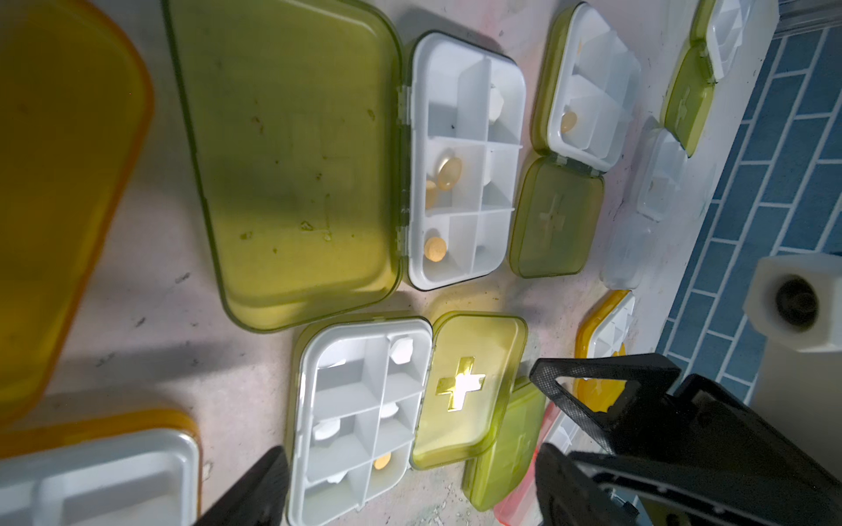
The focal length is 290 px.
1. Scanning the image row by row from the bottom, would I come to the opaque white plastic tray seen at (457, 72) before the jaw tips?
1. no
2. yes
1
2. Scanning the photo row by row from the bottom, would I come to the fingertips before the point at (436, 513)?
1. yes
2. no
2
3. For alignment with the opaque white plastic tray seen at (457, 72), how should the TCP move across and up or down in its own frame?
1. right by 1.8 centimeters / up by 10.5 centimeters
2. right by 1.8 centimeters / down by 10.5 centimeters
1
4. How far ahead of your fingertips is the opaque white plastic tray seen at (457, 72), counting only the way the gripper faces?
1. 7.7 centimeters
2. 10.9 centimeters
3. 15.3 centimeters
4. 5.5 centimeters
1
